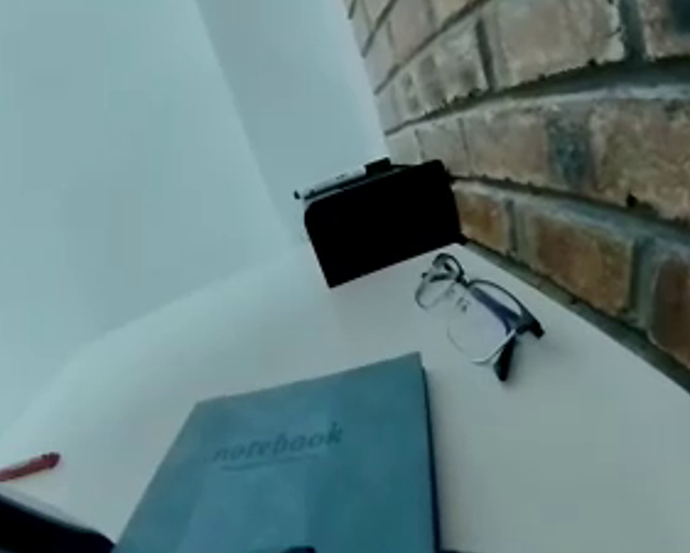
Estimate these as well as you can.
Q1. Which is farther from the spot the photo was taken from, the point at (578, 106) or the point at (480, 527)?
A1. point at (578, 106)

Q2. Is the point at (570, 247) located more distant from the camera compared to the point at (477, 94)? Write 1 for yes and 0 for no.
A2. 0

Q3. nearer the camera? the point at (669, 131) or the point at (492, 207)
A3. point at (669, 131)

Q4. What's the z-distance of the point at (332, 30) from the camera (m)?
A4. 0.525

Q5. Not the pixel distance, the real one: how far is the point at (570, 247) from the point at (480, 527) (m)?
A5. 0.162

